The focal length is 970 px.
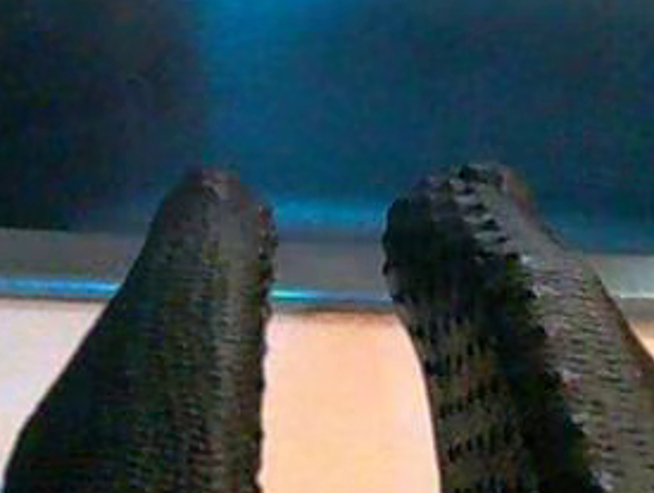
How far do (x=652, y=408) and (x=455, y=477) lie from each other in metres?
0.023

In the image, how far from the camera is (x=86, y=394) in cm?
7.0

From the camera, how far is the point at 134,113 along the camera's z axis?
0.519 meters

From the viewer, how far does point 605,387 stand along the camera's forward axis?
6.9 centimetres

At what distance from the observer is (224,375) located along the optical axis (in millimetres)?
70

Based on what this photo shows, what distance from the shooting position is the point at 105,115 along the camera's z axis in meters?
0.511

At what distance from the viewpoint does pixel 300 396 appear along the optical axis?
13.8 cm

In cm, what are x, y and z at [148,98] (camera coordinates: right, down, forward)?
(-9.9, -8.2, 52.0)

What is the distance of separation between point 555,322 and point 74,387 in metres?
0.036

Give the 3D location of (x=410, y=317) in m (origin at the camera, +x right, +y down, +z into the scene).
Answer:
(0.008, 0.007, 0.102)

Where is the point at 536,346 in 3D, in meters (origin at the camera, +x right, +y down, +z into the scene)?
(0.015, 0.007, 0.072)

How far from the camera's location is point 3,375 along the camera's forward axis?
0.145 m

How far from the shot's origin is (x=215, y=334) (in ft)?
0.238

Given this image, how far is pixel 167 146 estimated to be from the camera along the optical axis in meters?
0.533
